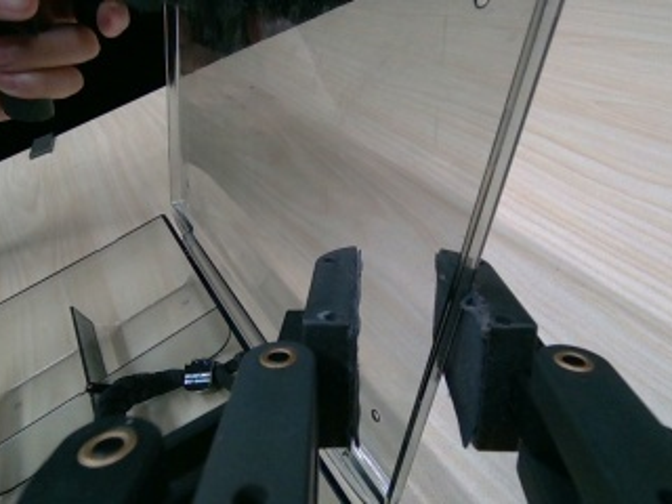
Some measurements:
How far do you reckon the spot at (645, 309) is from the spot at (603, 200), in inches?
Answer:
about 2.7in
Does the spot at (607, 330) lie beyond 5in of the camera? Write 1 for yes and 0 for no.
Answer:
1
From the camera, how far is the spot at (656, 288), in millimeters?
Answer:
about 182mm
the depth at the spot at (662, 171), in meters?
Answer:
about 0.228m
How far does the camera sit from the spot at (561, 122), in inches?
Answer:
about 11.1in
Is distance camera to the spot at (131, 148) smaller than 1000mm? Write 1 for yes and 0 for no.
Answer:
1
